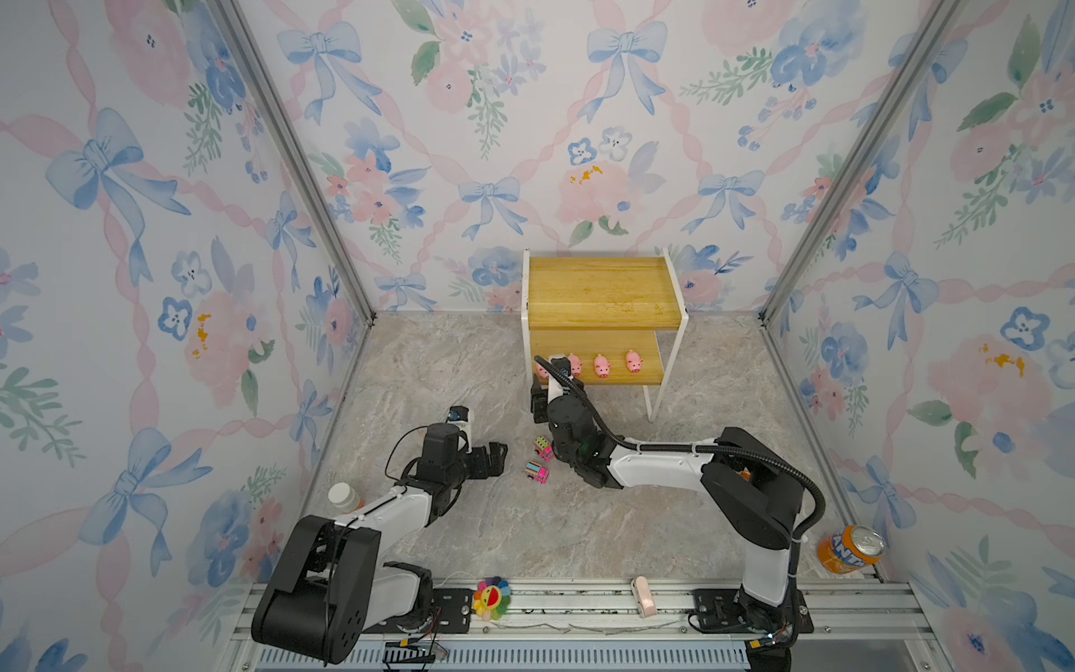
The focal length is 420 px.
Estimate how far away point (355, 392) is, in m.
1.064
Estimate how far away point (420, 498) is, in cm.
63.1
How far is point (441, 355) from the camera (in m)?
1.133
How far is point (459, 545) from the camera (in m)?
0.830
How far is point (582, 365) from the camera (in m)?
0.882
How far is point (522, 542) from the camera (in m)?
0.837
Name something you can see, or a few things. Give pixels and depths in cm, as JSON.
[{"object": "pink eraser block", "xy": [649, 607], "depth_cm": 74.1}, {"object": "orange soda can", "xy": [855, 547], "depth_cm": 72.2}, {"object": "rainbow flower plush", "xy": [492, 596], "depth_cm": 76.3}]
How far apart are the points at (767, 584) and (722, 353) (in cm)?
65.0
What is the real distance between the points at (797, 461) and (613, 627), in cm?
54.4
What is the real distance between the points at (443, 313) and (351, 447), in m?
0.460
